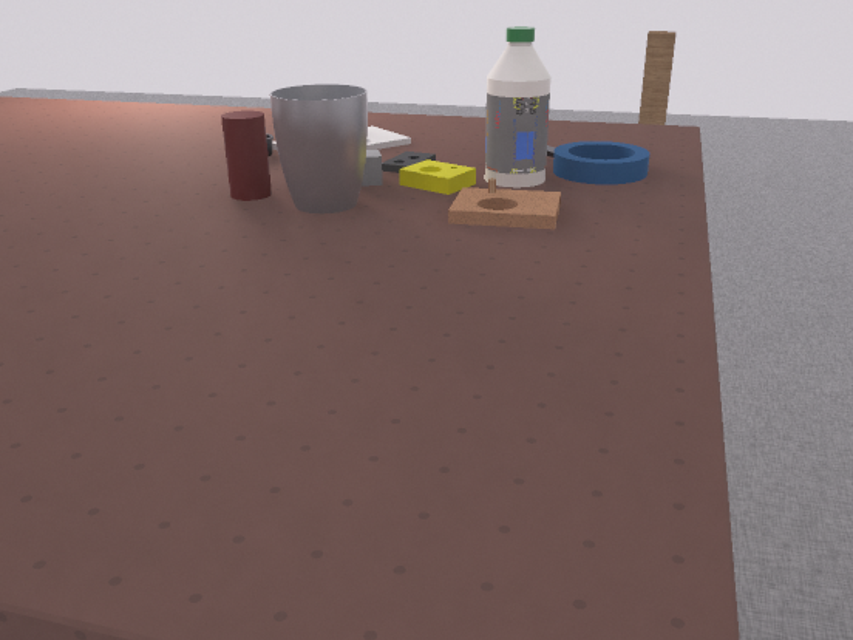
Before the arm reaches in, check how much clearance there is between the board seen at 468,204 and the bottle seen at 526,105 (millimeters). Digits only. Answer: 56
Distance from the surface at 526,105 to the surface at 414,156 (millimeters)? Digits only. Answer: 183
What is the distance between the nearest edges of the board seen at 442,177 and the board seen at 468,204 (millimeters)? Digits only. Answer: 24
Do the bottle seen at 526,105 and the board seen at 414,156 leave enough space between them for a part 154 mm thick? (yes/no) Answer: no
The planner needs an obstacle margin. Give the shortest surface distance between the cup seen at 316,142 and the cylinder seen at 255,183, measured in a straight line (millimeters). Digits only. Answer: 25
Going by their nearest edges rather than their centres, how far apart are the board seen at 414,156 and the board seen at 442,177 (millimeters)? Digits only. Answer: 17
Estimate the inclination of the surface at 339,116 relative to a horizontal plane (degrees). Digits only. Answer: 89
